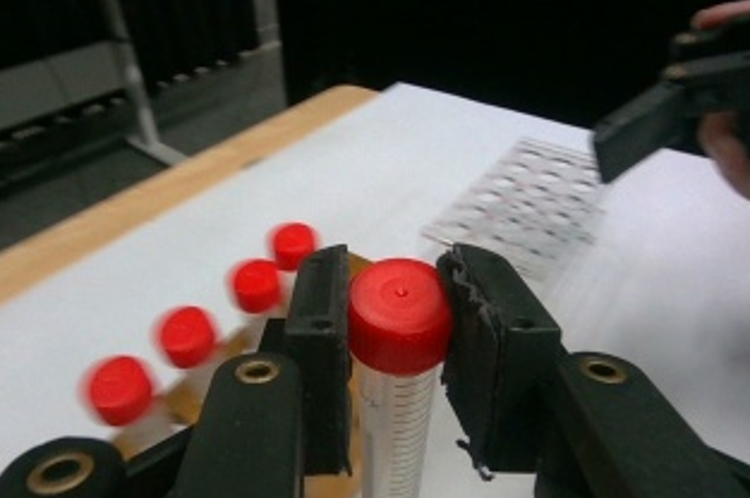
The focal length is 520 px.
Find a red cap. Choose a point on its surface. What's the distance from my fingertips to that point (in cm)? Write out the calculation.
Where the fingertips would meet: at (394, 308), depth: about 11.4 cm
Red cap: at (401, 314), depth: about 8.9 cm
Ahead = object depth - fingertip depth = 8.9 - 11.4 = -2.5 cm
Right of the fingertips: about -0.1 cm
Down from the fingertips: about 0.0 cm
Distance = sqrt(ahead^2 + right^2 + down^2) = sqrt((-2.5)^2 + (-0.1)^2 + 0.0^2) = 2.5 cm
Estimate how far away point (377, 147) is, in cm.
56.1
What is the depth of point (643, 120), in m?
0.201
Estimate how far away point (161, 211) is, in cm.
51.3
